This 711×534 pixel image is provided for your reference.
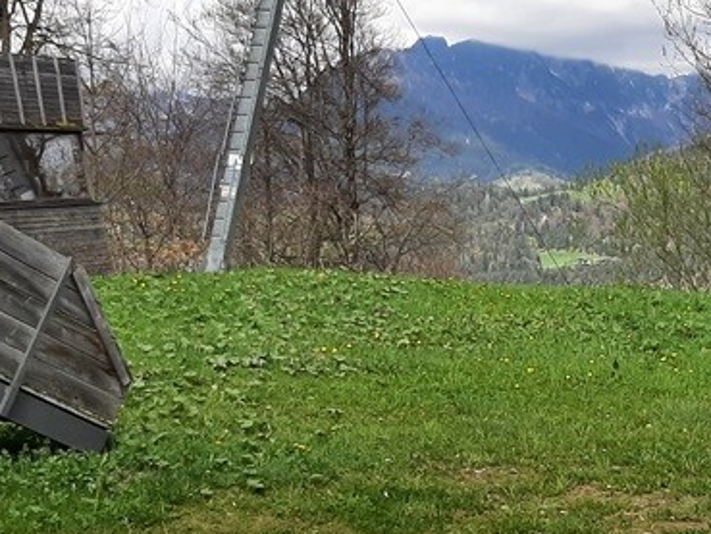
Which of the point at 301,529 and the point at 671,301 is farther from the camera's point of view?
the point at 671,301

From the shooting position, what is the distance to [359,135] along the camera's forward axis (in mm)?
37164

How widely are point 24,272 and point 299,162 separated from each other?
27.5 meters

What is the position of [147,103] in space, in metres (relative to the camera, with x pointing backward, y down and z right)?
(-43.06, -5.43, -6.79)

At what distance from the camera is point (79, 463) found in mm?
9786

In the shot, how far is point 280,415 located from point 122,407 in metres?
1.42

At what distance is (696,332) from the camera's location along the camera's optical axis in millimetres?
17349

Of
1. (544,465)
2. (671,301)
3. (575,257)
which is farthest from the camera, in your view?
(575,257)

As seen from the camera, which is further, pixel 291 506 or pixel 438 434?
pixel 438 434

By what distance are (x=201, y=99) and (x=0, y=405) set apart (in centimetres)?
3337

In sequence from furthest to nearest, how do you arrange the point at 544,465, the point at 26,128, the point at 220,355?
the point at 26,128 → the point at 220,355 → the point at 544,465

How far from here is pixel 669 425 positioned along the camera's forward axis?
11385mm

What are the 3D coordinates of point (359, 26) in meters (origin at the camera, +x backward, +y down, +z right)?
(-37.10, -7.03, 0.15)

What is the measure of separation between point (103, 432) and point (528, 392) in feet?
15.2

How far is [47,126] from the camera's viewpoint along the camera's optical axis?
28761 mm

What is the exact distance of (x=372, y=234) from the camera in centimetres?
3877

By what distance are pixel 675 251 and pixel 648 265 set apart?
1.15 metres

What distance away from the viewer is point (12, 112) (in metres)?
28.2

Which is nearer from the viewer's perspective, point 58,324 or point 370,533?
point 370,533

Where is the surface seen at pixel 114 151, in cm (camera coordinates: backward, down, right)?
(-4160, -369, -758)

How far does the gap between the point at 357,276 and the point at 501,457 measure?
13.9m

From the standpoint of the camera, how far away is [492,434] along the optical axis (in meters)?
11.0

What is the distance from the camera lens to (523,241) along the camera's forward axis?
42304 mm
